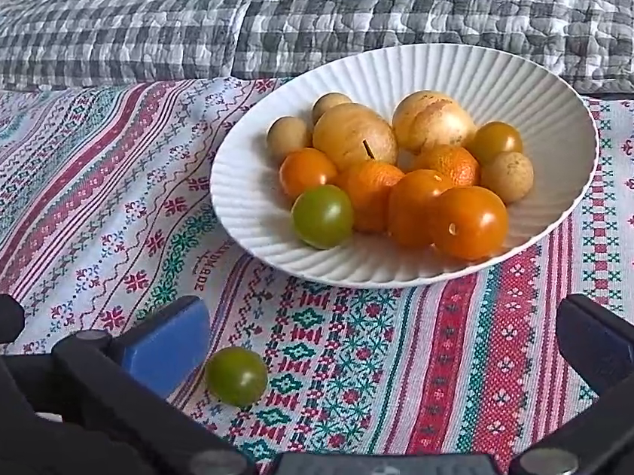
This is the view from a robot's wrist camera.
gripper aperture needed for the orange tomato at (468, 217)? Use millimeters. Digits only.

32

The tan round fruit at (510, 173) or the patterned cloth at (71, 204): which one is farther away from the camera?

patterned cloth

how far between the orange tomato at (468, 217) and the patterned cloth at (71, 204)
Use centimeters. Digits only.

29

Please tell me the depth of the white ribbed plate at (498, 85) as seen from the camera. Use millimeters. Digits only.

345

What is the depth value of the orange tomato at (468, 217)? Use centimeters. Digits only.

22

